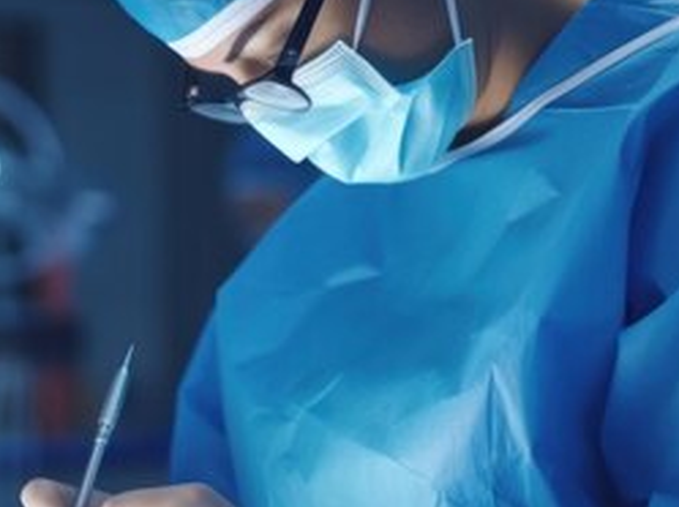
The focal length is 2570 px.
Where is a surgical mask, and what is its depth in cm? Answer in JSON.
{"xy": [374, 104], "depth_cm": 130.1}
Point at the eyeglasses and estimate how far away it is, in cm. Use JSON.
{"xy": [282, 69], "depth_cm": 127.8}
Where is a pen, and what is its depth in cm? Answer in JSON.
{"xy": [96, 453], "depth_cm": 127.4}
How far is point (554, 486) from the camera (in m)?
1.211
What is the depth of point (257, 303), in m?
1.409
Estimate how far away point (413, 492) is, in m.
1.268
